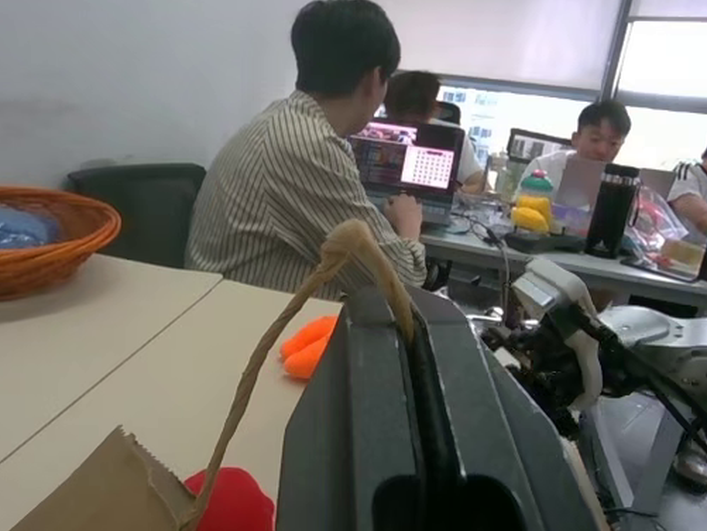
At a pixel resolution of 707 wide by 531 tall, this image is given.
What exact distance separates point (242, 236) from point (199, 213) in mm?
102

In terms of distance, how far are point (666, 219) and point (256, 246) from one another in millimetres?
1030

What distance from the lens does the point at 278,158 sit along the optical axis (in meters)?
0.911

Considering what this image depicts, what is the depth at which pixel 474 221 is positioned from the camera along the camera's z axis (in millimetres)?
1372

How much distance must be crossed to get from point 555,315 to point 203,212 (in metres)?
0.713

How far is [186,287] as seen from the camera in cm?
74.8

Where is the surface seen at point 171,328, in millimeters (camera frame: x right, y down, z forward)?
(-201, 69, 603)

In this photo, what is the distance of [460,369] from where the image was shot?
6.9 cm

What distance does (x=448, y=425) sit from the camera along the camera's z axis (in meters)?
0.063

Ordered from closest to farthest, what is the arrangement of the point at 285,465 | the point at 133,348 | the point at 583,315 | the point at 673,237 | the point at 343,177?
the point at 285,465 → the point at 583,315 → the point at 133,348 → the point at 343,177 → the point at 673,237

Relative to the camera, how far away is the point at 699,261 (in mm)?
1221

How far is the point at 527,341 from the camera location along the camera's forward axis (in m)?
0.407

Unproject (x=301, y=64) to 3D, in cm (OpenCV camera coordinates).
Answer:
(-9.7, -36.3, 100.0)

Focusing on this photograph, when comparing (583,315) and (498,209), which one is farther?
(498,209)

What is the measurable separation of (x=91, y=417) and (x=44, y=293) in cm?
26.8

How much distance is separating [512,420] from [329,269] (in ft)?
0.140

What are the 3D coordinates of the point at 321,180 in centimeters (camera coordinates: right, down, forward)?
(-5.6, -13.9, 91.0)

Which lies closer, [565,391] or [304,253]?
[565,391]

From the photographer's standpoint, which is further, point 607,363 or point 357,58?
point 357,58

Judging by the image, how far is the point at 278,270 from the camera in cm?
94.7

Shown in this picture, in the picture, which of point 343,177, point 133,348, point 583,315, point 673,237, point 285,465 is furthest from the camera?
point 673,237

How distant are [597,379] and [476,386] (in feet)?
1.206

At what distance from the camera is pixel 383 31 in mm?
983
